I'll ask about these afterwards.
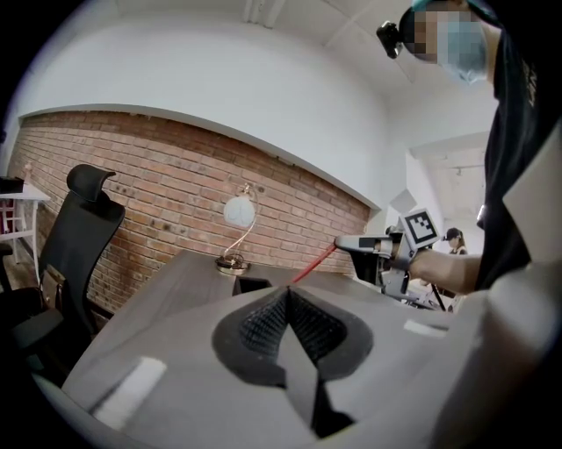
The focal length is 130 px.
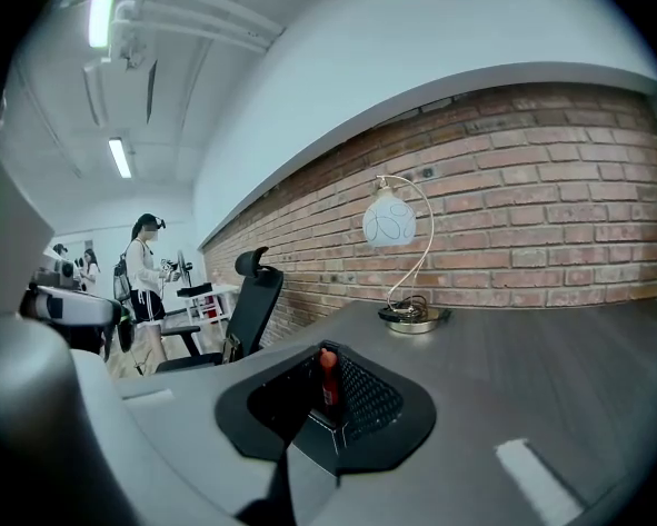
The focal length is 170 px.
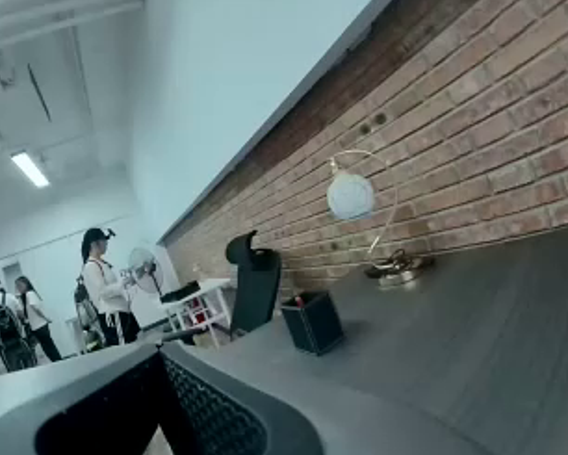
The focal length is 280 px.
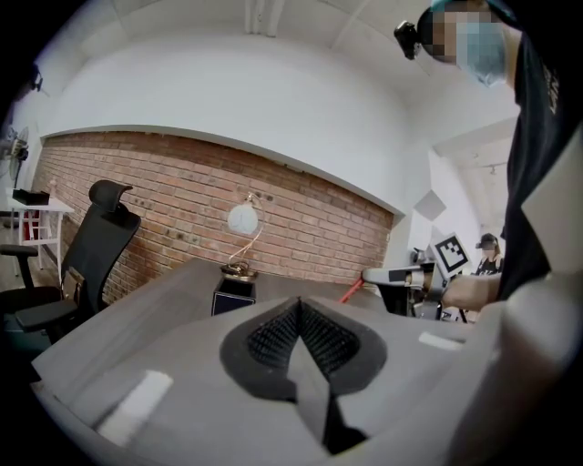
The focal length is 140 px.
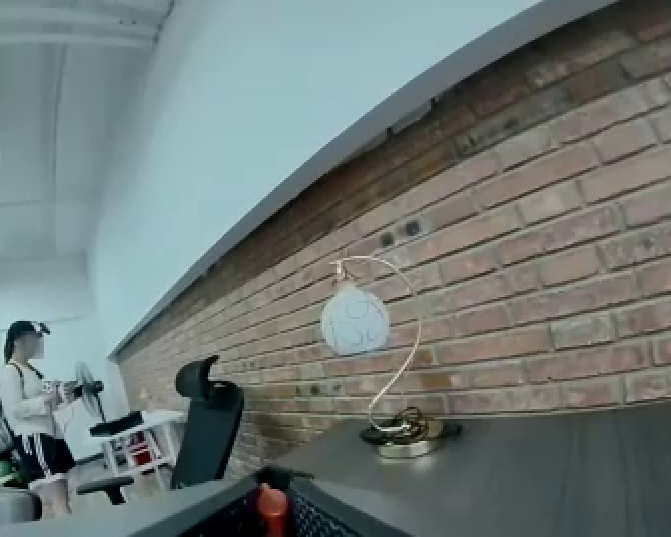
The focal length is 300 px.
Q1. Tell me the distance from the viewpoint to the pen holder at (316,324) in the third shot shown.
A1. 61.8 cm

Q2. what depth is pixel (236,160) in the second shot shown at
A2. 114.8 cm

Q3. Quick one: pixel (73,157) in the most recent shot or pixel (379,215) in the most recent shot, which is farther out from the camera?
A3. pixel (73,157) in the most recent shot

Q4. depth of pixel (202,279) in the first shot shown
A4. 41.8 cm

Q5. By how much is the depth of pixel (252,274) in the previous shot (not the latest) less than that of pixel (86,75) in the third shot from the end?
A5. 136.1 cm

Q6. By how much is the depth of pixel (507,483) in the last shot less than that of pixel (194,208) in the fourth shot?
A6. 34.6 cm

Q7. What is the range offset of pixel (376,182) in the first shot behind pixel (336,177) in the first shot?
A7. 18.2 cm

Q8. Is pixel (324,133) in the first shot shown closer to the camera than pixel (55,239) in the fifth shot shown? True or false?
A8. true

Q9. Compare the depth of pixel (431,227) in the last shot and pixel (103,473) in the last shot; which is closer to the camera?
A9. pixel (431,227) in the last shot

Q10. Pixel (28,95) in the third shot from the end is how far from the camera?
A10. 171.8 cm

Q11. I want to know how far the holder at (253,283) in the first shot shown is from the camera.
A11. 30.8 cm

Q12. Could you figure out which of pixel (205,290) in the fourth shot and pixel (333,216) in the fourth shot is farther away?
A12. pixel (333,216) in the fourth shot

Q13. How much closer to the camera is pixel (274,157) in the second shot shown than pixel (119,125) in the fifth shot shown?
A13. 108.0 cm

